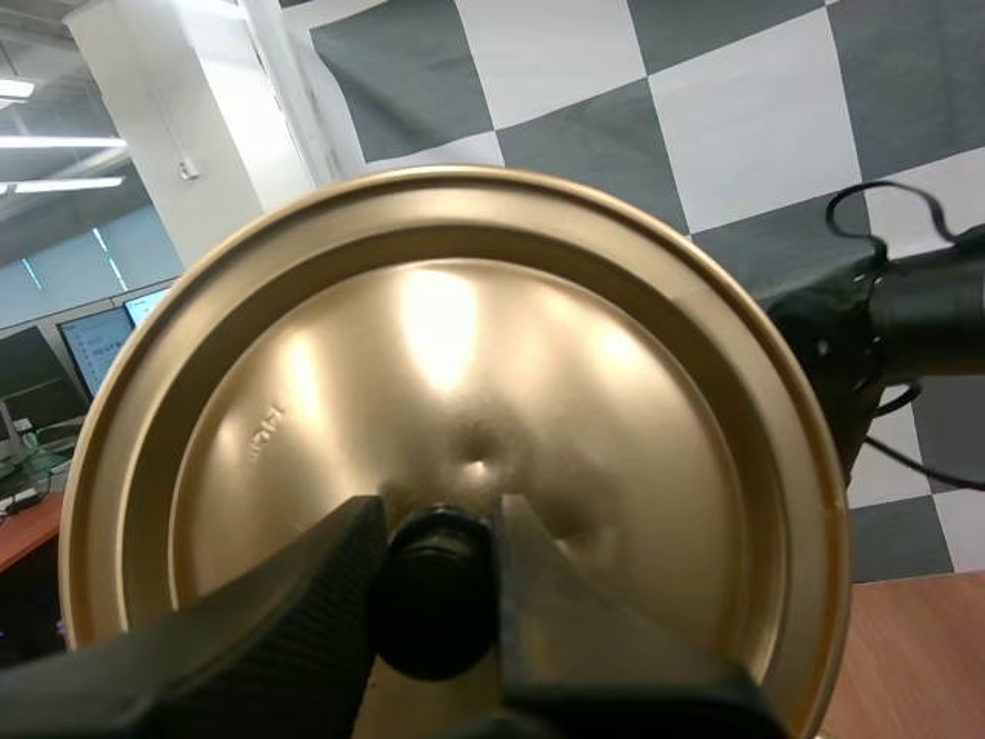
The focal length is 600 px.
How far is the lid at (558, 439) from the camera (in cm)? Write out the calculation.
Real size: about 17.4 cm
Edge pixels: (106, 383), (839, 475)
Apparent size = sqrt((839 - 106)^2 + (475 - 383)^2) = 739 px
Depth = focal length * real size / apparent size = 600 * 17.4 / 739 = 14.1 cm
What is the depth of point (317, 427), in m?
0.145
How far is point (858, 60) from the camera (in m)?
0.524
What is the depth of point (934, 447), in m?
0.577
